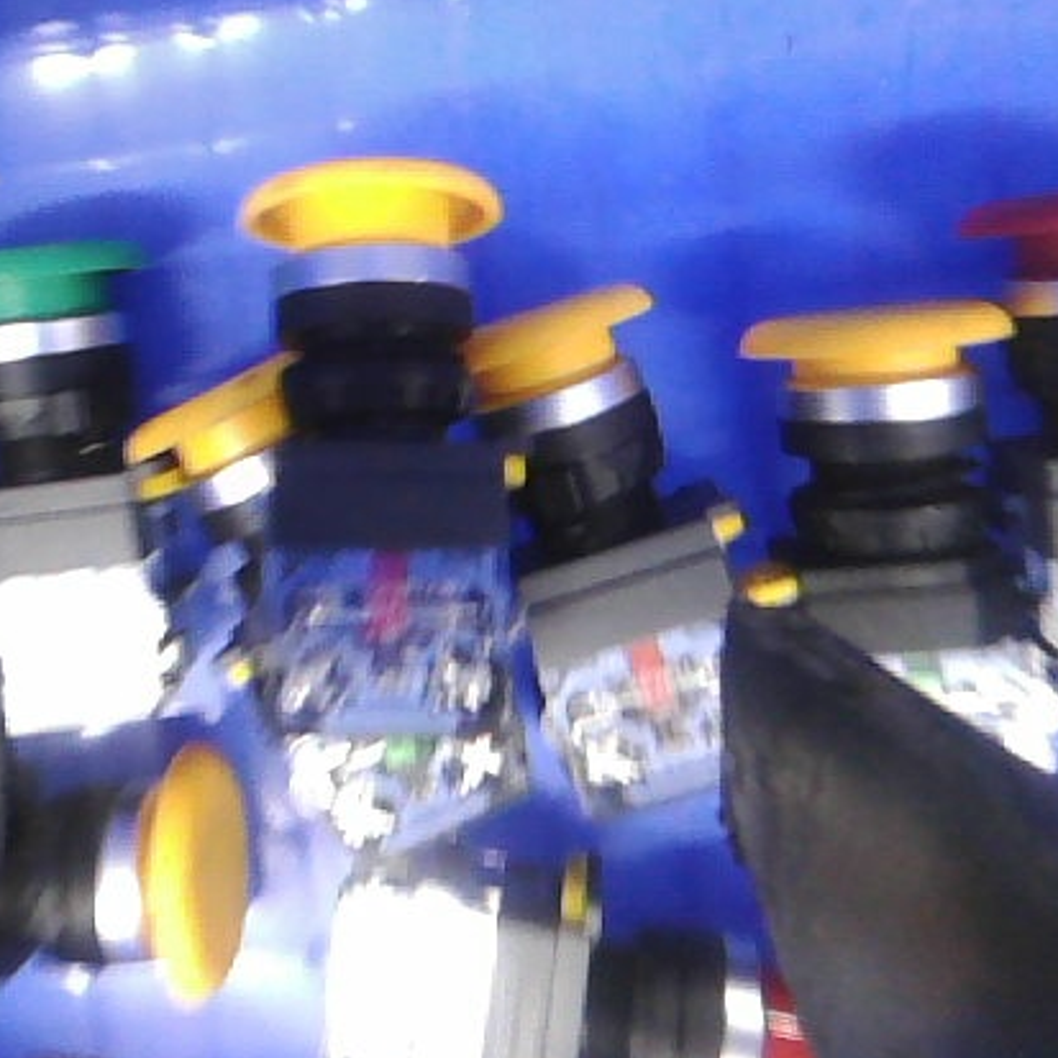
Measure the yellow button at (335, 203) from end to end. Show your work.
True size ~ 3.7 cm
Endpoints: (244, 205), (500, 200)
Size in pixels = sqrt((500 - 244)**2 + (205 - 200)**2) = 256 px
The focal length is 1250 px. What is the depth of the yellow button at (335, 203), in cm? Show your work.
Distance from the camera = focal length * true size / size in pixels = 1250 * 3.7 / 256 = 18.1 cm
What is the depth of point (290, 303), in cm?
17.7
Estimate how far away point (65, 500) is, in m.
0.198
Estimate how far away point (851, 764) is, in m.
0.088
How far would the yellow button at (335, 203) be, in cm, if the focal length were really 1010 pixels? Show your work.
Distance from the camera = focal length * true size / size in pixels = 1010 * 3.7 / 256 = 14.6 cm
